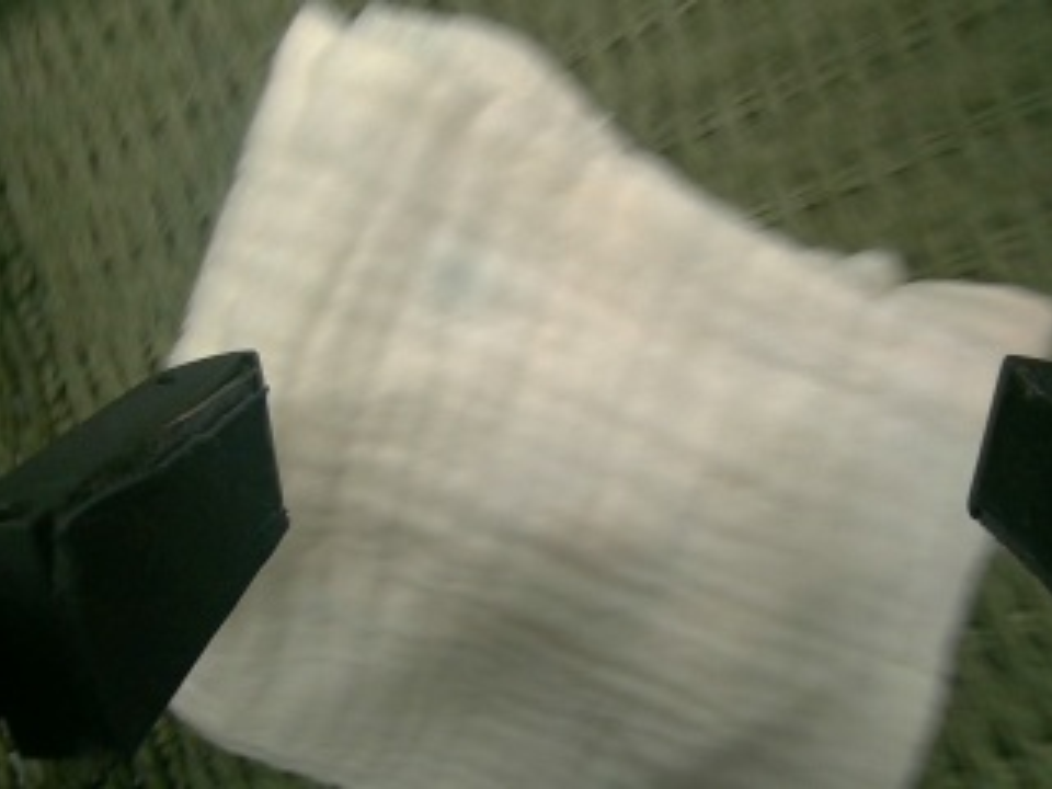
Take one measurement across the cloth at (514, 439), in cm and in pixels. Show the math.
Real span ≈ 18.4 cm
Endpoints: (187, 330), (970, 591)
Span in the image = sqrt((970 - 187)^2 + (591 - 330)^2) = 825 px
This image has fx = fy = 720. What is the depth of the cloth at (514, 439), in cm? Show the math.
Distance = focal length * real span / span in the image = 720 * 18.4 / 825 = 16.1 cm
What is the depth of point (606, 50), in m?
0.164
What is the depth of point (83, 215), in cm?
17.2
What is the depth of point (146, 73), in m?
0.173
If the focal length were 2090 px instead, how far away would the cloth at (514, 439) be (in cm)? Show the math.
Distance = focal length * real span / span in the image = 2090 * 18.4 / 825 = 46.6 cm
